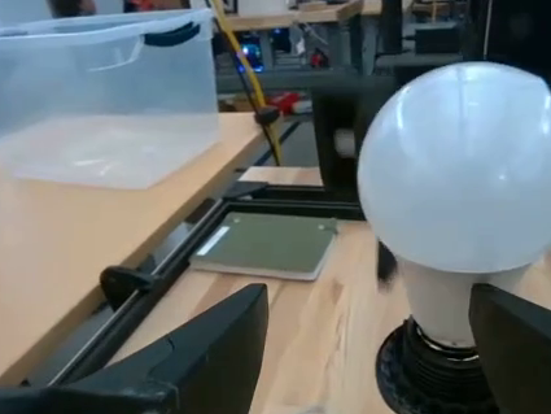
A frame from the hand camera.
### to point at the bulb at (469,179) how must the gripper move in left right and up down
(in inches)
right 0.8in, then up 1.3in

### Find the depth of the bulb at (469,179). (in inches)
3.9in

